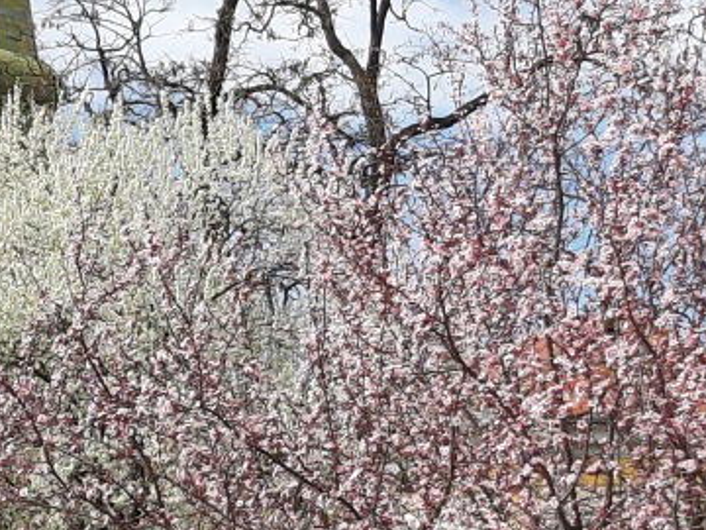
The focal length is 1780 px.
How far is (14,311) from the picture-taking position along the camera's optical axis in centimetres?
1476

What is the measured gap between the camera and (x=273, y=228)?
55.4 ft

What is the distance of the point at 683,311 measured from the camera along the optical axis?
854cm

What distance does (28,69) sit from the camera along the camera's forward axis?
24.7 m

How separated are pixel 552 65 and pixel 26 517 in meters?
7.06

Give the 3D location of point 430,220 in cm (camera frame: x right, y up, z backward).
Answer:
(40, 23, -919)

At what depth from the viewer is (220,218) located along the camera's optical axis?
16.8 m

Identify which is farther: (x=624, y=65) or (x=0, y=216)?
(x=0, y=216)

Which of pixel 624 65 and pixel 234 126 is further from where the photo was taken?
pixel 234 126

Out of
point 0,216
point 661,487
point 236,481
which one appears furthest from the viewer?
point 0,216

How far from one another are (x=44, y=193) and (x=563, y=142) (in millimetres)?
8160

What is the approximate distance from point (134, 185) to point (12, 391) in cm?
671

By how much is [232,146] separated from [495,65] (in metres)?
8.19

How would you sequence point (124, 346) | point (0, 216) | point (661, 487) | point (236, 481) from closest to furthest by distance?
1. point (661, 487)
2. point (236, 481)
3. point (124, 346)
4. point (0, 216)

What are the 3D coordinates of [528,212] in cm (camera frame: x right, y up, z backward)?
(86, 26, -875)

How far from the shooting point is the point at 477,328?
8354mm

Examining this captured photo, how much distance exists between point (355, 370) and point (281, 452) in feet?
2.52

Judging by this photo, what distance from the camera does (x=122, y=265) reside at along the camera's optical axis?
601 inches

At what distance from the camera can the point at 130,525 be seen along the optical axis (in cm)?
947

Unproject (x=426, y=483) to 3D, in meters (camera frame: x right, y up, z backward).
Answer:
(0.34, -1.00, -8.14)

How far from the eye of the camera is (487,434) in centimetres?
797

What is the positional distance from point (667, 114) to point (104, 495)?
4.51 m
